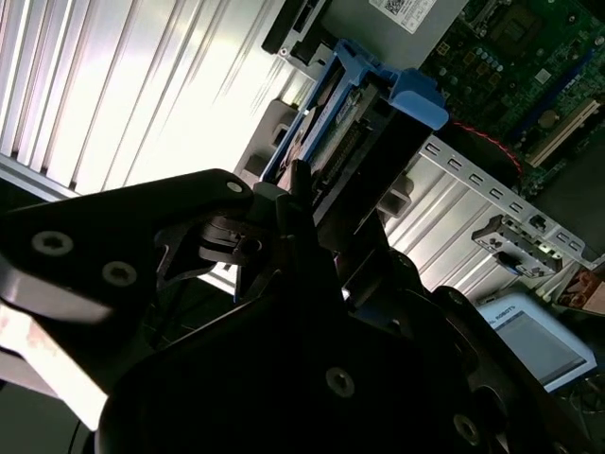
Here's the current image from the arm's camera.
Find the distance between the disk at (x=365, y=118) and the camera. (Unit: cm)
about 13 centimetres

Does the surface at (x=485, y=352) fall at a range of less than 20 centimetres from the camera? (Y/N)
Y

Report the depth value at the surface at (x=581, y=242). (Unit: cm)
about 31 centimetres

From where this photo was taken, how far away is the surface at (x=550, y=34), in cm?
about 37 centimetres

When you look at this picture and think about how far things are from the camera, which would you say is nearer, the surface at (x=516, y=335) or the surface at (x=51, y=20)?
the surface at (x=51, y=20)

